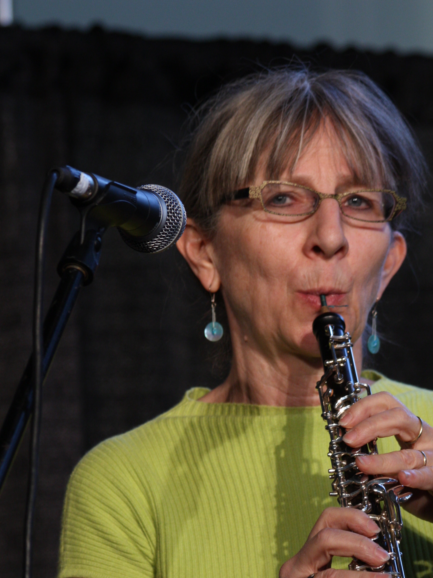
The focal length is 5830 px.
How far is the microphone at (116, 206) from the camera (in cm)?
453.1
